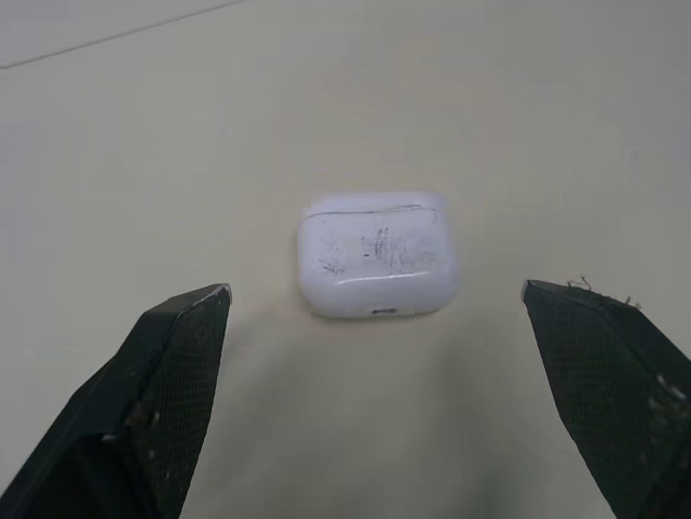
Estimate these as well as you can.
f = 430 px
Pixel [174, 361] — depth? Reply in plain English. Looks like 67 mm.
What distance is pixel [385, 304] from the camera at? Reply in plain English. About 118 mm from the camera.
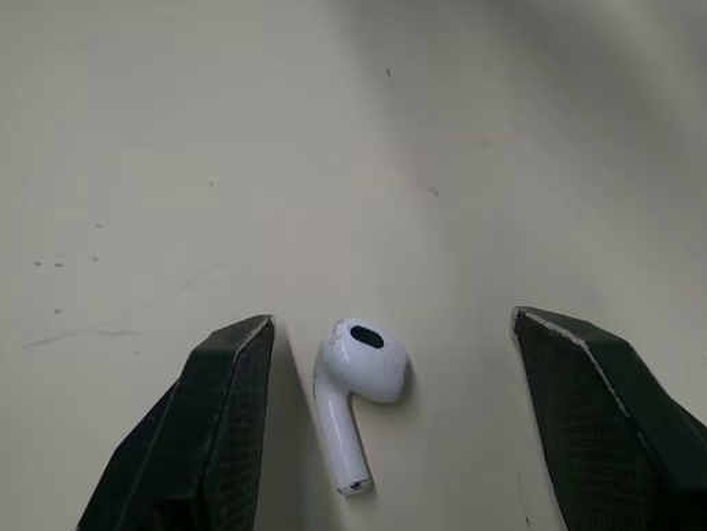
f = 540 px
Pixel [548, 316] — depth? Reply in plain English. Looks like 95 mm.
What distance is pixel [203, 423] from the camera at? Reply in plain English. About 66 mm from the camera.
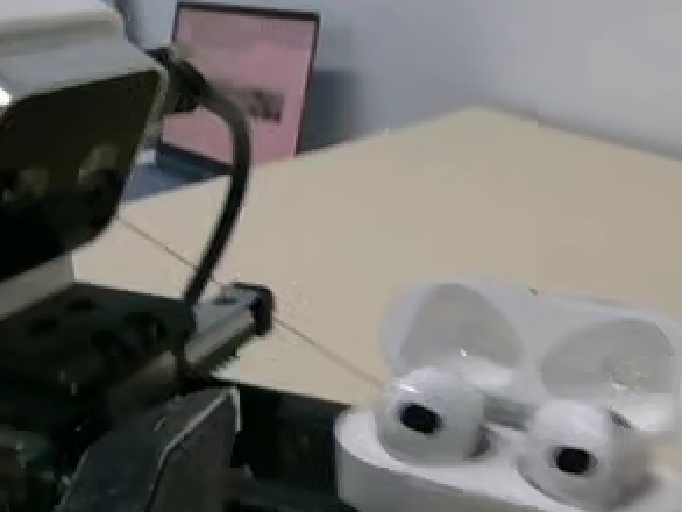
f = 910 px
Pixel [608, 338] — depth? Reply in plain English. Looks like 141 mm.
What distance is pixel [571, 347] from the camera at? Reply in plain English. About 142 mm from the camera.
